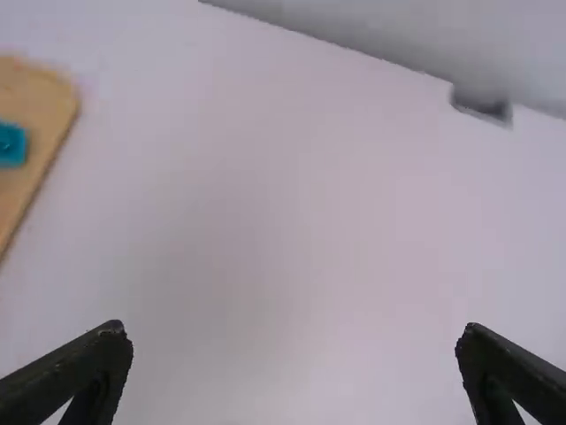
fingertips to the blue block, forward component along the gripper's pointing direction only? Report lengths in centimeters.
~20.1 cm
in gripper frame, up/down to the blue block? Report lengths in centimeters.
up by 0.3 cm
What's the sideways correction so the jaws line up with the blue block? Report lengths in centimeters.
left by 22.5 cm
